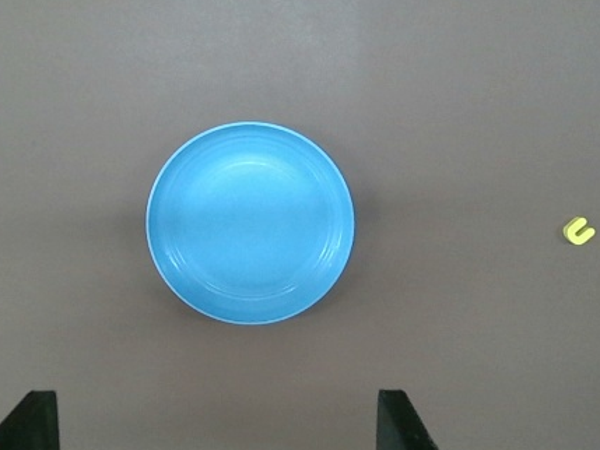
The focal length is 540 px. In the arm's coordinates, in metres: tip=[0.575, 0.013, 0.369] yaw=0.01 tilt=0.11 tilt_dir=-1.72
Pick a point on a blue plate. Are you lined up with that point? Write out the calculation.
Blue plate: at (251, 215)
Going straight down, the gripper lands at: (249, 187)
Error right in the picture ≈ 0.002 m
Error up in the picture ≈ -0.029 m
Picture right, in the arm's axes = (cos(yaw), sin(yaw)) = (cos(0.01), sin(0.01)) = (1.000, 0.010)
Picture up, in the arm's axes = (-sin(yaw), cos(yaw)) = (-0.010, 1.000)
Move = error right × picture right + error up × picture up = 0.002 × (1.000, 0.010) + (-0.029) × (-0.010, 1.000) = (0.002, -0.029) m
Target = tip + move = (0.575, 0.013) + (0.002, -0.029) = (0.577, -0.016) m
Distance to move = √(0.002² + (-0.029)²) = 0.029 m
Lined up (within 0.02 m)? 0.029 ≥ 0.02, so no
